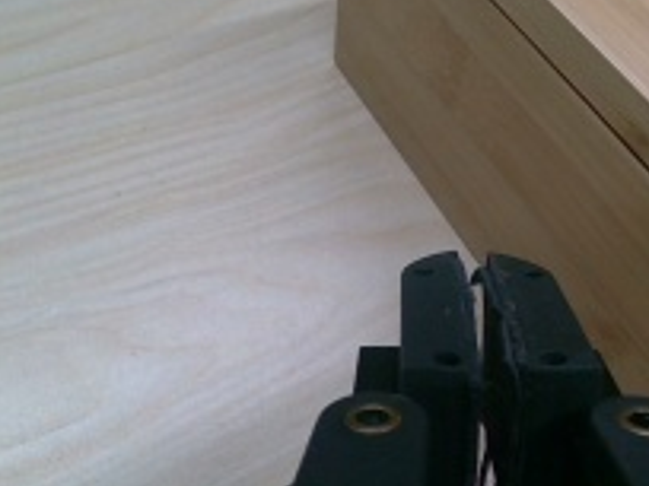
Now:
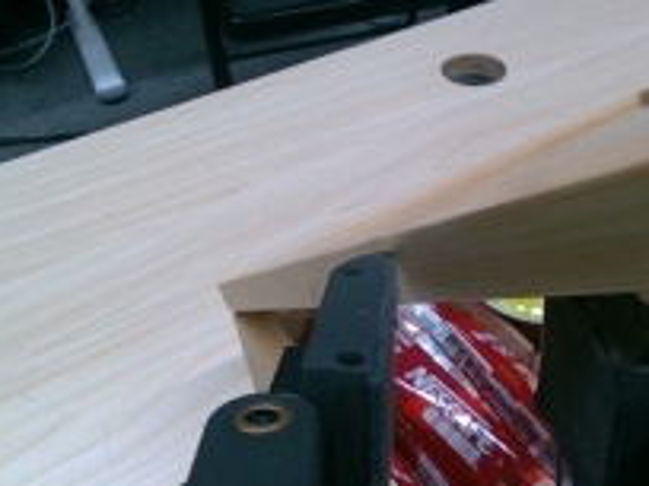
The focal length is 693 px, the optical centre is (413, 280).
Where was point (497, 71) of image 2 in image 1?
out of view
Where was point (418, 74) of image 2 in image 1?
out of view
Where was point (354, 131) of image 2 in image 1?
out of view
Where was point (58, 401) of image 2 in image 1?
[65, 2]
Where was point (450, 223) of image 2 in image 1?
moved
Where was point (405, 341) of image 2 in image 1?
out of view
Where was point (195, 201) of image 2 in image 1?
out of view
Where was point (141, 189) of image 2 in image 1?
out of view
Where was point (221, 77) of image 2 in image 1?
out of view
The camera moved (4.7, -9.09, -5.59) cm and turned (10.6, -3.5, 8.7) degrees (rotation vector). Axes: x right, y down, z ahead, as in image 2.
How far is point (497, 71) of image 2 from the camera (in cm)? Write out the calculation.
In image 1: out of view, so can't triangulate
Estimated depth ≈ 53.7 cm
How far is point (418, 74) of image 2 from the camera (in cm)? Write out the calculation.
In image 1: out of view, so can't triangulate
Estimated depth ≈ 52.6 cm
